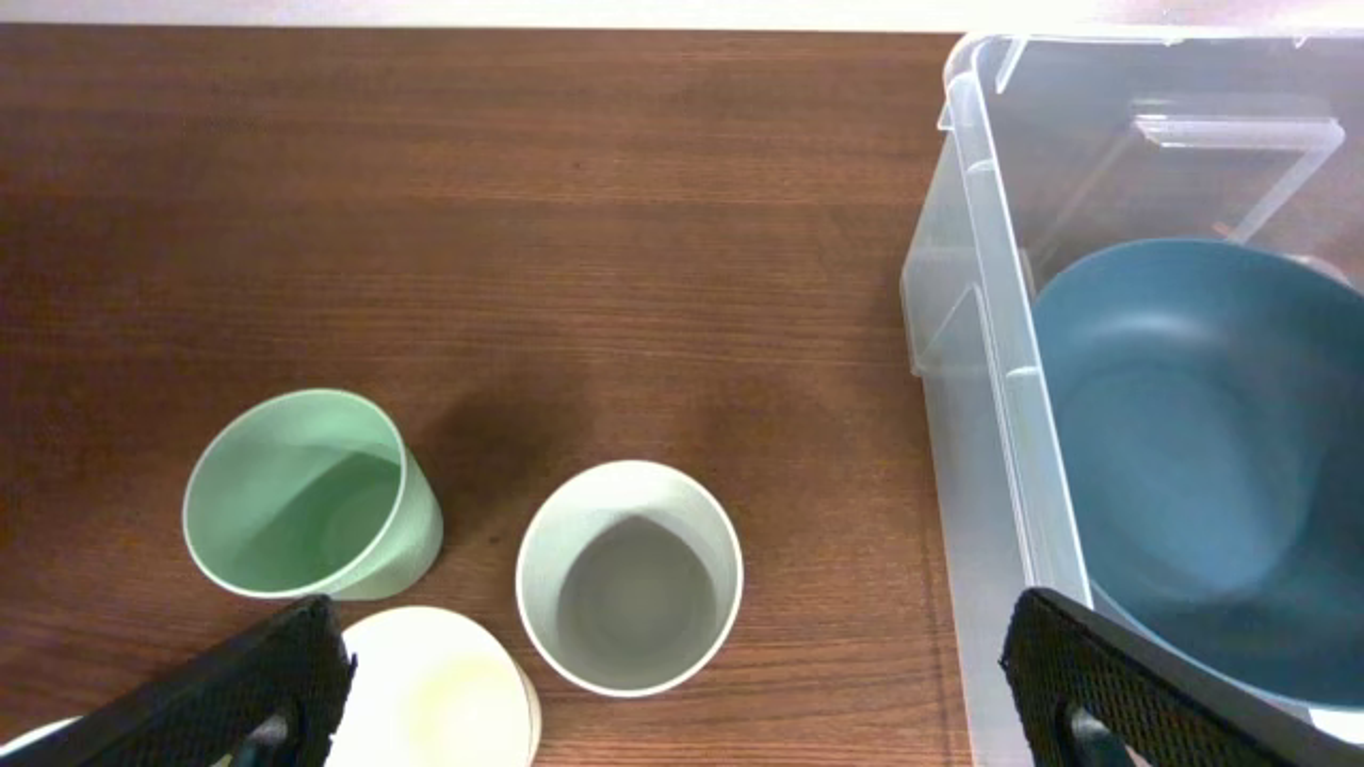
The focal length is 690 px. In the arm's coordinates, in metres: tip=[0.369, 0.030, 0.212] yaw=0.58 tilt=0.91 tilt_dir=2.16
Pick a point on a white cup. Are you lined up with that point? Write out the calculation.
White cup: at (631, 561)
Going straight down, the gripper lands at: (681, 683)
Error right in the picture ≈ -0.023 m
Error up in the picture ≈ 0.054 m
Picture right, in the arm's axes = (cos(yaw), sin(yaw)) = (cos(0.58), sin(0.58)) = (0.836, 0.548)
Picture up, in the arm's axes = (-sin(yaw), cos(yaw)) = (-0.548, 0.836)
Move = error right * picture right + error up * picture up = -0.023 * (0.836, 0.548) + 0.054 * (-0.548, 0.836) = (-0.049, 0.033) m
Goal = tip + move = (0.369, 0.030) + (-0.049, 0.033) = (0.320, 0.063) m
Distance to move = sqrt((-0.049)^2 + 0.033^2) = 0.059 m
Lined up (within 0.02 m)? 0.059 >= 0.02, so no
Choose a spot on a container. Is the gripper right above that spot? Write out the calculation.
Container: at (1124, 139)
Going straight down, the gripper lands at: (681, 683)
Error right in the picture ≈ 0.192 m
Error up in the picture ≈ 0.218 m
Picture right, in the arm's axes = (cos(yaw), sin(yaw)) = (cos(0.58), sin(0.58)) = (0.836, 0.548)
Picture up, in the arm's axes = (-sin(yaw), cos(yaw)) = (-0.548, 0.836)
Move = error right * picture right + error up * picture up = 0.192 * (0.836, 0.548) + 0.218 * (-0.548, 0.836) = (0.041, 0.287) m
Goal = tip + move = (0.369, 0.030) + (0.041, 0.287) = (0.410, 0.317) m
Distance to move = sqrt(0.041^2 + 0.287^2) = 0.290 m
Lined up (within 0.02 m)? 0.290 >= 0.02, so no
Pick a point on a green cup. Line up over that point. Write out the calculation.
Green cup: at (310, 501)
Going straight down, the gripper lands at: (681, 683)
Error right in the picture ≈ -0.167 m
Error up in the picture ≈ 0.075 m
Picture right, in the arm's axes = (cos(yaw), sin(yaw)) = (cos(0.58), sin(0.58)) = (0.836, 0.548)
Picture up, in the arm's axes = (-sin(yaw), cos(yaw)) = (-0.548, 0.836)
Move = error right * picture right + error up * picture up = -0.167 * (0.836, 0.548) + 0.075 * (-0.548, 0.836) = (-0.181, -0.029) m
Goal = tip + move = (0.369, 0.030) + (-0.181, -0.029) = (0.188, 0.001) m
Distance to move = sqrt((-0.181)^2 + (-0.029)^2) = 0.183 m
Lined up to begin with (within 0.02 m)? 0.183 >= 0.02, so no
